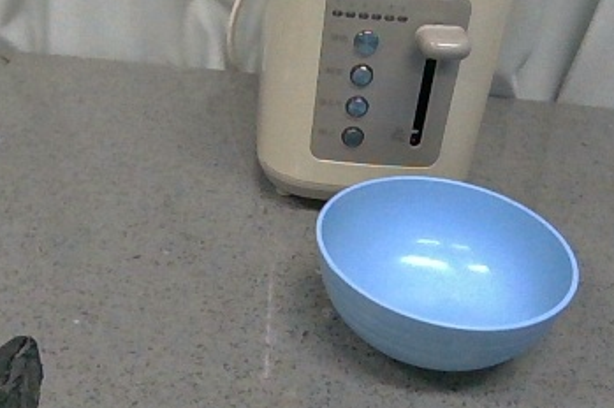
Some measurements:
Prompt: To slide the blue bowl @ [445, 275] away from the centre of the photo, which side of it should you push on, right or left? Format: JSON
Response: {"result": "left"}

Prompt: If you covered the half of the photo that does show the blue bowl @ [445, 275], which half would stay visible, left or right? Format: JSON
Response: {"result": "left"}

